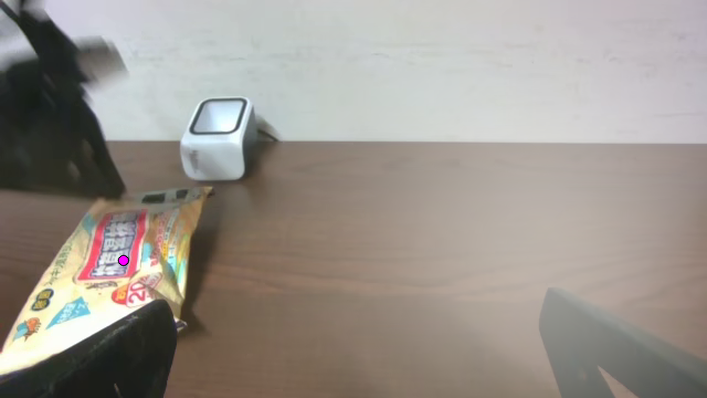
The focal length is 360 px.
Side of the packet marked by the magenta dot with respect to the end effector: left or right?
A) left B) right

A

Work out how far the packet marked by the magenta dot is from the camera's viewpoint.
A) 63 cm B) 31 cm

B

